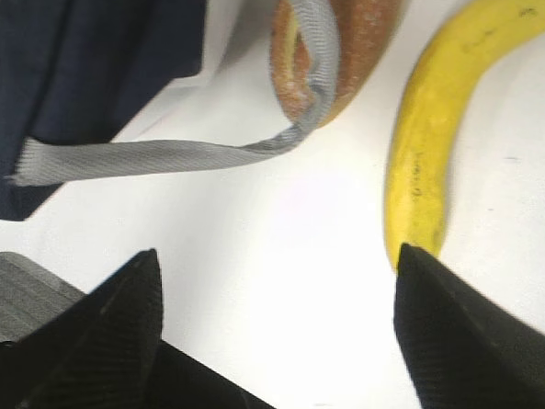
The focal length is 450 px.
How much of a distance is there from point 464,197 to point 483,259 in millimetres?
42

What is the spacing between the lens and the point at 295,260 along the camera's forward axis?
367mm

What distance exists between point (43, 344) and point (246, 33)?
32.0cm

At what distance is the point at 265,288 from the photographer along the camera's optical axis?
386mm

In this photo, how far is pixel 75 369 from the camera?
7.5 centimetres

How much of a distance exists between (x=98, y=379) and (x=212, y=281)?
13.07 inches

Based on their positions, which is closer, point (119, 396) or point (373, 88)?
point (119, 396)

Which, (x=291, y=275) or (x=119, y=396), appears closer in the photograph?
(x=119, y=396)

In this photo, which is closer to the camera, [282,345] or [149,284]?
[149,284]

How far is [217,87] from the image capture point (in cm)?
37.9

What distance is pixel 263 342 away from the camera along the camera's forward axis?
0.391 m

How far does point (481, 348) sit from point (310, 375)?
1.043 feet

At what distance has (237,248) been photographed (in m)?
0.396

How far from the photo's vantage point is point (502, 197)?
0.280 meters

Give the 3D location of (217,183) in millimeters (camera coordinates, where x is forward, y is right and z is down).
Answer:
(397, -49, -19)

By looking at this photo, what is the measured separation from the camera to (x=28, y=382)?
6.7 cm

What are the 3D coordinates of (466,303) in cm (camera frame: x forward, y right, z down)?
(8.9, 3.8, 1.9)
